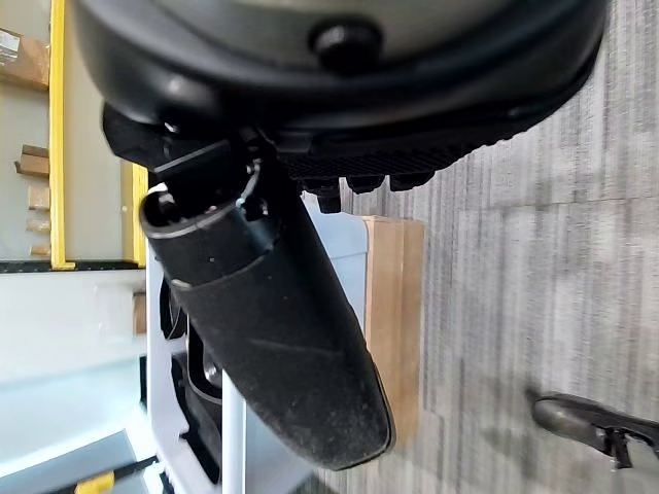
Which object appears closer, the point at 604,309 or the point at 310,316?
the point at 310,316

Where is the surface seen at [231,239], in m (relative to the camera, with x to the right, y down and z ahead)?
(-0.019, -0.003, 0.063)

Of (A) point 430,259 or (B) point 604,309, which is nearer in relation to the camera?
(B) point 604,309

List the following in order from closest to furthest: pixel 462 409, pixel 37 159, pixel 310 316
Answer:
pixel 310 316 → pixel 462 409 → pixel 37 159

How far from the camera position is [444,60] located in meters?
0.049

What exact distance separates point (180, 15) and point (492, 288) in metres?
0.685

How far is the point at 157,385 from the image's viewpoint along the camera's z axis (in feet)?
2.328

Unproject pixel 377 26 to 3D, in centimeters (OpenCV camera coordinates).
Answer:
(0.7, -3.4, 4.6)

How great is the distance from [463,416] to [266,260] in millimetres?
756

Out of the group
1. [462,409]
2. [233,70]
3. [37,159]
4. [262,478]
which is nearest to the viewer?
[233,70]

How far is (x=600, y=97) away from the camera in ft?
1.609

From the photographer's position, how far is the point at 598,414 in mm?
501

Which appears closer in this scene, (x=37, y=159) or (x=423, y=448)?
(x=423, y=448)

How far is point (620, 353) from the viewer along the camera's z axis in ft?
1.597

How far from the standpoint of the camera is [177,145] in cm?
6.1

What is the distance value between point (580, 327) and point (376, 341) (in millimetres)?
358

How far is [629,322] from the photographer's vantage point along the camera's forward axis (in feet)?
1.570

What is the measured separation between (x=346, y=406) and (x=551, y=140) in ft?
2.133

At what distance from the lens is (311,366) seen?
0.077 metres

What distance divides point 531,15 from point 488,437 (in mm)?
775

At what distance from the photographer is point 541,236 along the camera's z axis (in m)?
0.564

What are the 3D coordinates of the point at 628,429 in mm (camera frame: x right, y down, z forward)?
(468, 270, 472)

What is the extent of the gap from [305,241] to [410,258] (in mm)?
684
